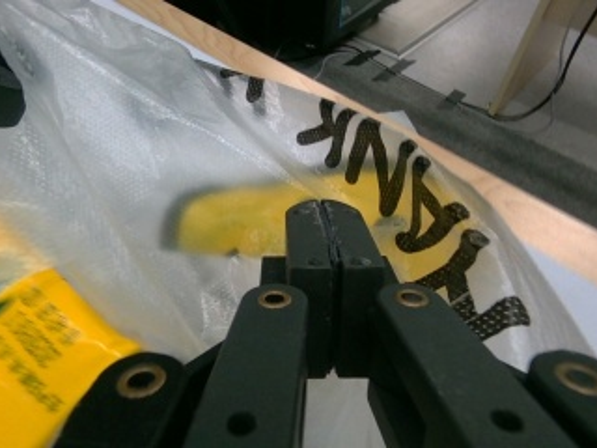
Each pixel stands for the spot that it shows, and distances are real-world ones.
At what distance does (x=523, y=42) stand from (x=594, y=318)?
1.250 meters

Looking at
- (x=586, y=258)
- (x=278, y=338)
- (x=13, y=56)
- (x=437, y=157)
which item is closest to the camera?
(x=278, y=338)

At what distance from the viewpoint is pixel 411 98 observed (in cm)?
143.1

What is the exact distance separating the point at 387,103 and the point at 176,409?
146.4 centimetres

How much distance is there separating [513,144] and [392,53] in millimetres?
619

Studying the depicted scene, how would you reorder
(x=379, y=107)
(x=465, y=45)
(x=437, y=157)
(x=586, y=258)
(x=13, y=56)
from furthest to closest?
(x=465, y=45) → (x=379, y=107) → (x=437, y=157) → (x=586, y=258) → (x=13, y=56)

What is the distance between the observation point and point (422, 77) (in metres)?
1.512

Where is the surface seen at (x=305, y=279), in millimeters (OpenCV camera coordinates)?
(1, 11, 80)

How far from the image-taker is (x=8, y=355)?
7.9cm

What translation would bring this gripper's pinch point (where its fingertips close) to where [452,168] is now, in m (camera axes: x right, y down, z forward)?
(0.104, -0.047, 0.183)

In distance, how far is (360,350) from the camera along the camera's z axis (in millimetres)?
82

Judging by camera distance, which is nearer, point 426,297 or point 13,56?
point 426,297

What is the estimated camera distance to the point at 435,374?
0.055 m

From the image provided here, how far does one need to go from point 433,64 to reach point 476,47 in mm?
240

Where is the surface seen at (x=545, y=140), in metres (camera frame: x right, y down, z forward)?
(0.796, -0.268, 1.302)

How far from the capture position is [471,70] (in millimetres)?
1544

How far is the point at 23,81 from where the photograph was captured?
5.48 inches

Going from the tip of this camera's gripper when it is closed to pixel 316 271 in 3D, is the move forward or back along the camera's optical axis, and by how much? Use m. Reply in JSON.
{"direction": "back", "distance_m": 0.033}

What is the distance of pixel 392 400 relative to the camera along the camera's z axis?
2.81 inches

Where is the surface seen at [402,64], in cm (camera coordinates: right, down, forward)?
(40.0, -61.6, 156.2)

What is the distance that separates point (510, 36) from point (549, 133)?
0.628 m

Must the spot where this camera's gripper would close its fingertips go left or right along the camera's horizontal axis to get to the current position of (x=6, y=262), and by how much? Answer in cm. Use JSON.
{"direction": "left", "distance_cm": 7.6}

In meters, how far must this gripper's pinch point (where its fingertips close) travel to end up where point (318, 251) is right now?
0.027

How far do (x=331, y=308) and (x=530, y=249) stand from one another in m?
0.197

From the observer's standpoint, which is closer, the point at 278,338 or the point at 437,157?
the point at 278,338

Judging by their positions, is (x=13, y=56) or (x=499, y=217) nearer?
(x=13, y=56)

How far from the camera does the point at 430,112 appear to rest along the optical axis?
4.540ft
